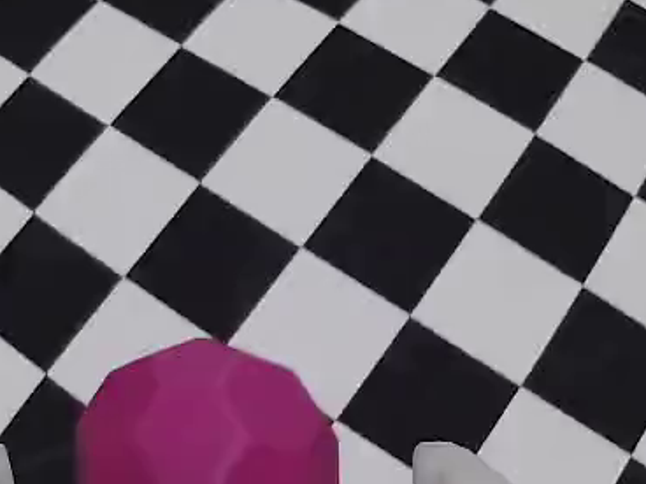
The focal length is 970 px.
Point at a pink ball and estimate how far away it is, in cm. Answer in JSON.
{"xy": [208, 455], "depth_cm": 10.7}
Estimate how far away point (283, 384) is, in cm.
11.8
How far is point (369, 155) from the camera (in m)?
0.157
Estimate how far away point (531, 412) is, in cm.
14.2
